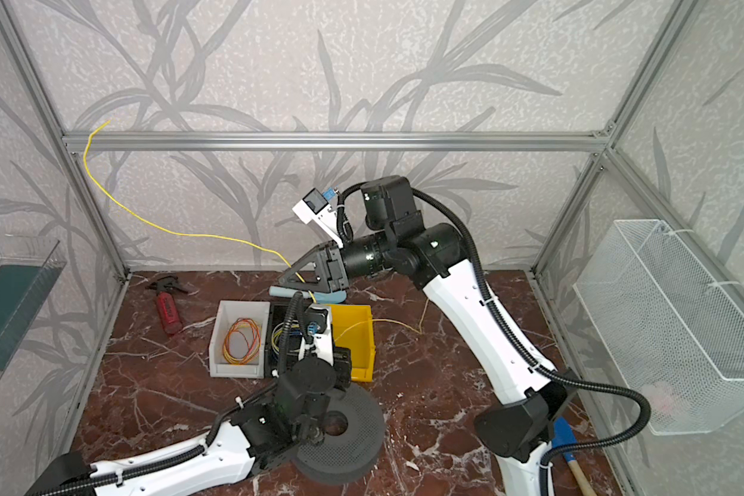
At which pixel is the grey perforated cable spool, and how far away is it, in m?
(360, 443), 0.847 m
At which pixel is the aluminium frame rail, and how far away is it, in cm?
(580, 143), 97.2 cm
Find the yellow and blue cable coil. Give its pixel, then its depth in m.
(295, 335), 1.081 m
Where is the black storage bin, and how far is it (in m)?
(277, 313), 1.043 m
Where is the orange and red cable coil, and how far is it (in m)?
(241, 344), 1.013 m
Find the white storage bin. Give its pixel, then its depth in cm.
(239, 338), 101.5 cm
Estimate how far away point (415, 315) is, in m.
1.147
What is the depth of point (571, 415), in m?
0.960
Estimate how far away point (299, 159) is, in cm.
102.4
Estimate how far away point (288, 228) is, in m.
1.182
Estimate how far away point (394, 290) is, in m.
1.192
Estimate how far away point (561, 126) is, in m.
0.967
